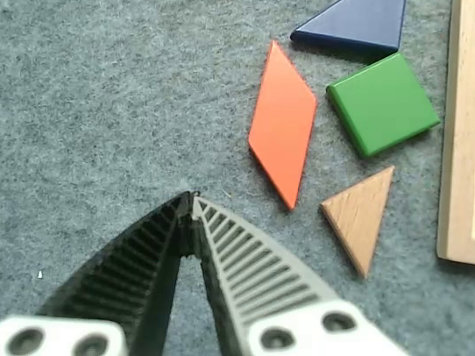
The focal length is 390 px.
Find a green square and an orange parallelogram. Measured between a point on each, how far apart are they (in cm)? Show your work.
Green square: pixel (382, 105), depth: about 16.9 cm
Orange parallelogram: pixel (285, 110), depth: about 17.1 cm
Gap across the image: about 4.1 cm
Depth gap = 17.1 - 16.9 = 0.2 cm
Distance = sqrt(gap across the image^2 + depth gap^2) = sqrt(4.1^2 + 0.2^2) = 4.1 cm
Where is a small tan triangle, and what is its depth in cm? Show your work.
Location: (352, 211)
Edge pixels: (322, 207), (380, 222)
Apparent size = sqrt((380 - 322)^2 + (222 - 207)^2) = 60 px
Real size: about 2.4 cm
Distance from the camera = focal length * real size / apparent size = 390 * 2.4 / 60 = 15.6 cm
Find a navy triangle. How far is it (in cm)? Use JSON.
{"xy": [365, 20], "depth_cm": 17.6}
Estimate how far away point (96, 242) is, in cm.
17.9
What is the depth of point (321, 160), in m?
0.177
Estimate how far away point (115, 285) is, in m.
0.089
